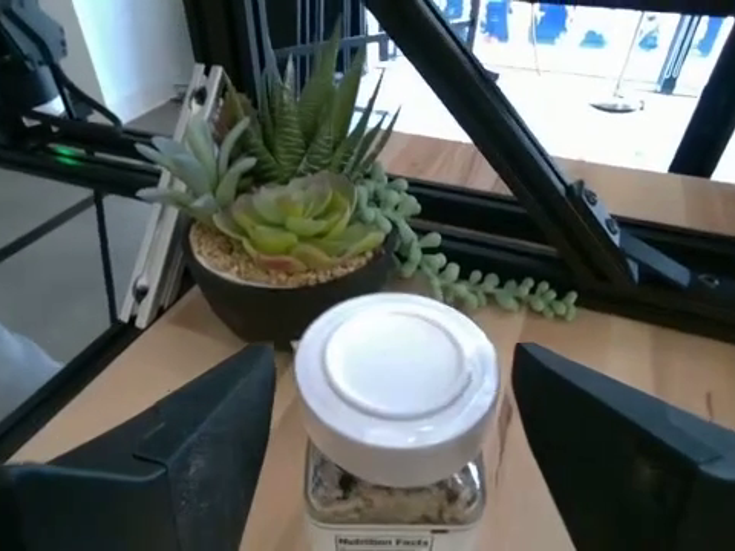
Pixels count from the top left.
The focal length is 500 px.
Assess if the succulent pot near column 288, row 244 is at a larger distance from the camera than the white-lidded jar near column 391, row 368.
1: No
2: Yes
2
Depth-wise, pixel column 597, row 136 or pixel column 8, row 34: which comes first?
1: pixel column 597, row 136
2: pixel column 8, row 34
2
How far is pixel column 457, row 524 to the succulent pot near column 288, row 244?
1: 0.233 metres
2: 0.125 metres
2
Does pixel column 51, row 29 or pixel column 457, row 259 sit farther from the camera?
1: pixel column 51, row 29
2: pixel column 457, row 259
1
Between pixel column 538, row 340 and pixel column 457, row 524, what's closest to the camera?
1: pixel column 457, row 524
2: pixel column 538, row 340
1
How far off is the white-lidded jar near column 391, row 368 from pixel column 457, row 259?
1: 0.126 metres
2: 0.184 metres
2
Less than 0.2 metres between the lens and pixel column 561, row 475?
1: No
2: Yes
2
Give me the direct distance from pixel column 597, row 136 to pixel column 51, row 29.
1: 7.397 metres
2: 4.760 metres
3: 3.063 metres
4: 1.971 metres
4
